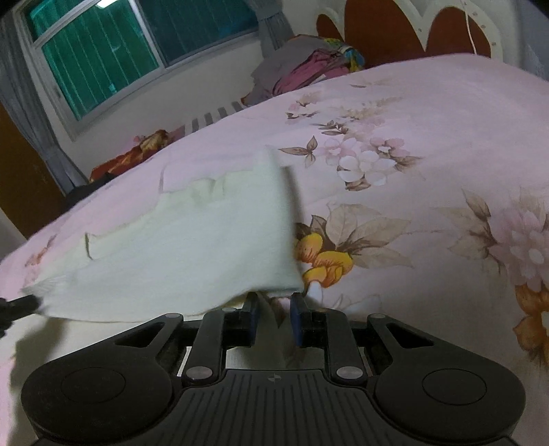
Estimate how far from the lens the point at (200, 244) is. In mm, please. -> Approx. 218 millimeters
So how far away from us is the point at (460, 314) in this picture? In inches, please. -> Approx. 4.4 inches
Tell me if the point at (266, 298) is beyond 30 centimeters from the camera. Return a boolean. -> False
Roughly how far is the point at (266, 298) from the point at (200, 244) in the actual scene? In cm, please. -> Approx. 9.5 centimeters
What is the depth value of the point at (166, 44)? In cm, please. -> Approx. 128.9 centimeters
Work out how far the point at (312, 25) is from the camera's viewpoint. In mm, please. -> Approx. 1354 millimeters
